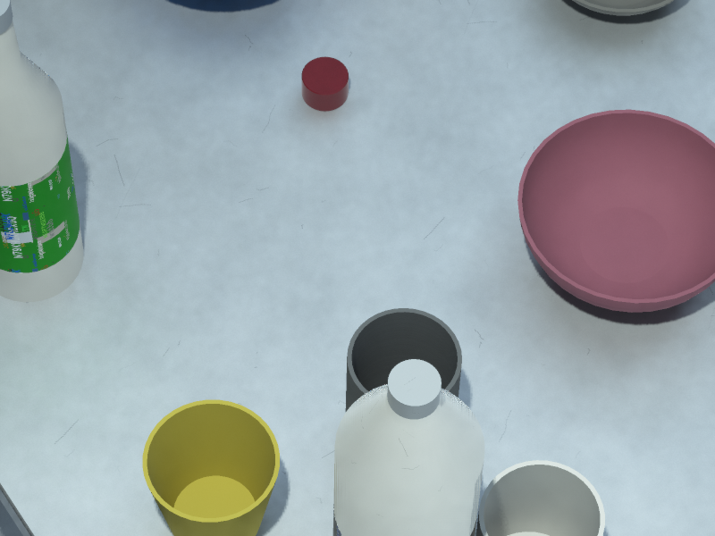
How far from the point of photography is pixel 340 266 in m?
1.856

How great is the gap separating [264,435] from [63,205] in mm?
216

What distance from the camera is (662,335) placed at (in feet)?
6.005

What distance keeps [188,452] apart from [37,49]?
0.381 m

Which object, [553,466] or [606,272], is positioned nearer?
[553,466]

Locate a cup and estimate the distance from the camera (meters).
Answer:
(212, 468), 1.757 meters

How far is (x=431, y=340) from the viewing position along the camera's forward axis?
1.734 m

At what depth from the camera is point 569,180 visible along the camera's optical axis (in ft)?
6.150

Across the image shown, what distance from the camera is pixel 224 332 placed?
182.6 cm

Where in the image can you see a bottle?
[407, 460]

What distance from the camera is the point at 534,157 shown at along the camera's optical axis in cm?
183.7

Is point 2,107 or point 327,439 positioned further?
point 327,439

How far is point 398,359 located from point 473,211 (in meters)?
0.164

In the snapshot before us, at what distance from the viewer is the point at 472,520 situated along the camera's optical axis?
155.9cm

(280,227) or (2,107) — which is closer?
(2,107)

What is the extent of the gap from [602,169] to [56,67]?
41.5 centimetres

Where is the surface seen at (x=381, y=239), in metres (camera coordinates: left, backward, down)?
(-0.017, -1.868, -0.020)

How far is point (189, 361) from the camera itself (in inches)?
71.40

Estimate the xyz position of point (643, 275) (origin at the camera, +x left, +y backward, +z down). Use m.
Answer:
(-0.204, -1.851, 0.005)
